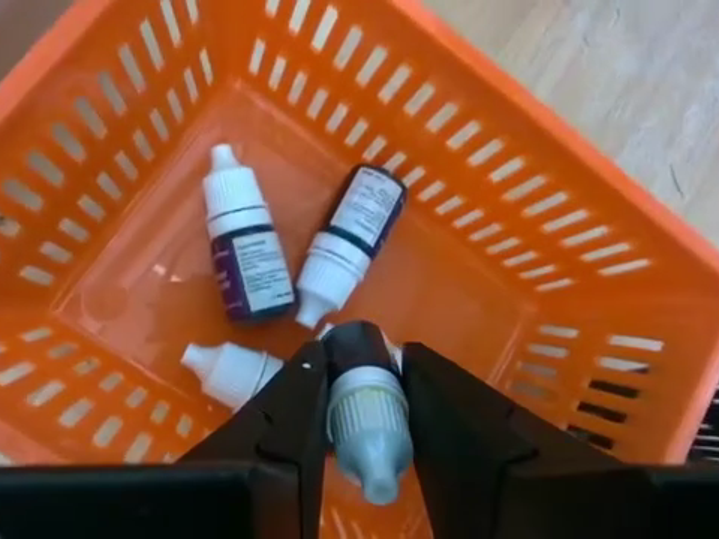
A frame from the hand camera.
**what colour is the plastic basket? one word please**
orange

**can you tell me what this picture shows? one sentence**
a black gripper holds a small dropper bottle over an orange plastic basket with more little bottles lying inside it.

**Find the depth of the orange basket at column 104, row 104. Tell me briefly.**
I'd estimate 3.9 inches.

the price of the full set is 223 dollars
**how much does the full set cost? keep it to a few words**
223 dollars

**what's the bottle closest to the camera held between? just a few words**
the black gripper fingers

